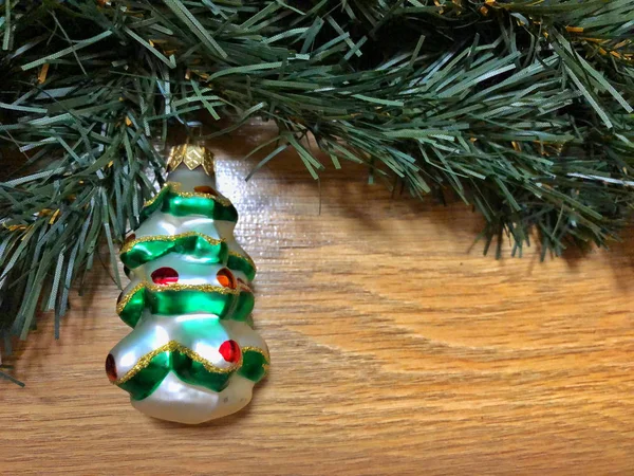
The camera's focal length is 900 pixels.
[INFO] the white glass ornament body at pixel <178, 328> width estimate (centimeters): 4.5
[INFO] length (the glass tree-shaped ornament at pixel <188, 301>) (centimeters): 9.1
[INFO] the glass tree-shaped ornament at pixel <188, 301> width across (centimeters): 4.4
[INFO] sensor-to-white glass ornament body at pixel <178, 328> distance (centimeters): 29.1
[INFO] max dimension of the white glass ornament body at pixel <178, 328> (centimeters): 8.4
